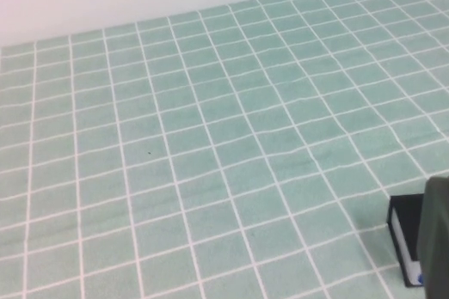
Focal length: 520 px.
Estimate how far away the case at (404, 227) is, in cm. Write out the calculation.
Real span: about 7.0 cm
Opposite edges: (404, 195), (404, 283)
Span in the image = 283 - 195 = 88 px
Distance from the camera = focal length * real span / span in the image = 520 * 7.0 / 88 = 41.4 cm
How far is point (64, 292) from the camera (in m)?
0.439
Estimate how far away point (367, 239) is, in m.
0.459
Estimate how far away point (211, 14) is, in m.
0.804
